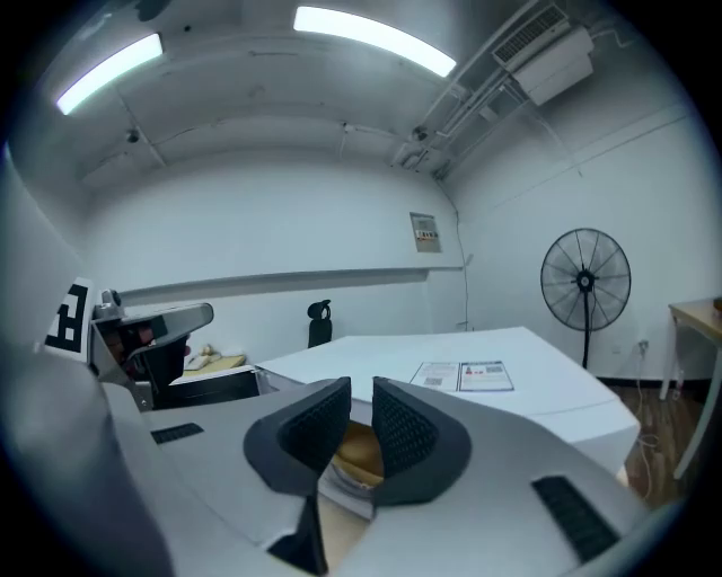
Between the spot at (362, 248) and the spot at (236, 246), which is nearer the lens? spot at (236, 246)
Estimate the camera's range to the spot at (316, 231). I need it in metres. 1.69
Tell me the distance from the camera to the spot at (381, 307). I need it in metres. 1.98
